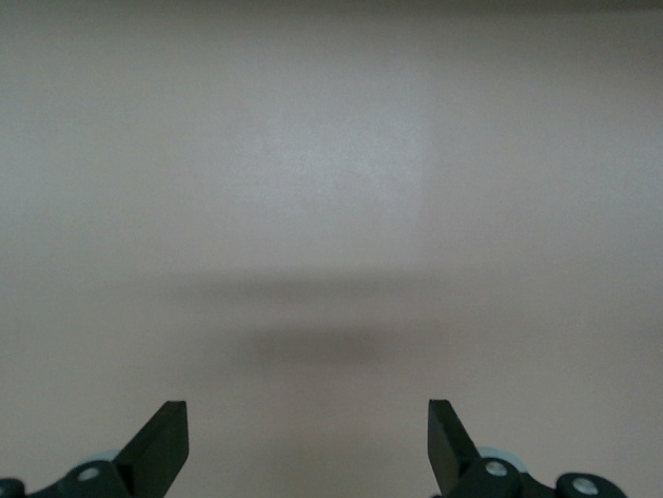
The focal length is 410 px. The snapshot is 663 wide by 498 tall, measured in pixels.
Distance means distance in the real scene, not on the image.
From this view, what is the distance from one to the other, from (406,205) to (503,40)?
0.232 metres

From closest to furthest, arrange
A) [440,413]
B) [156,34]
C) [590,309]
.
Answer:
[440,413] < [156,34] < [590,309]

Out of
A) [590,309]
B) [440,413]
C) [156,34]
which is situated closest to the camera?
[440,413]

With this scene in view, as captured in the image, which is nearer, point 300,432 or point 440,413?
point 440,413

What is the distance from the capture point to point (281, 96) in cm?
49.9

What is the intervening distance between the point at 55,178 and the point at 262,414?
39.4cm

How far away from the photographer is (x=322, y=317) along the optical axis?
52.3 cm

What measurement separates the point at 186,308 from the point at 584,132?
55.0 centimetres

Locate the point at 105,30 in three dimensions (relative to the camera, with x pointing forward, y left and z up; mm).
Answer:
(488, 269, 261)

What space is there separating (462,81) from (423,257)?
0.729ft

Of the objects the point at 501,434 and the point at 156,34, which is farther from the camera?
the point at 501,434

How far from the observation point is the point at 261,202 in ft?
1.673

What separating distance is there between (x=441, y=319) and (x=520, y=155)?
22.9 centimetres

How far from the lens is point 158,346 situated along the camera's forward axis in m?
0.522

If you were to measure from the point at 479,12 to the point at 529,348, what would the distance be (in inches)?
16.85

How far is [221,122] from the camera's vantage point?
501mm

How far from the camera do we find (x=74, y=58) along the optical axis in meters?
0.491

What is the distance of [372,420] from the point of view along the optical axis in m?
0.535

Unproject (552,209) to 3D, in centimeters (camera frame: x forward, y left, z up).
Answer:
(51.6, -28.2, 5.0)

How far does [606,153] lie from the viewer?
51.2 cm

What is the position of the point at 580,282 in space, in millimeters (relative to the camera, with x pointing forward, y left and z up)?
(525, -324, -43)

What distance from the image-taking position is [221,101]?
0.498m

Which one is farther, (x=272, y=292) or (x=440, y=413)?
(x=272, y=292)
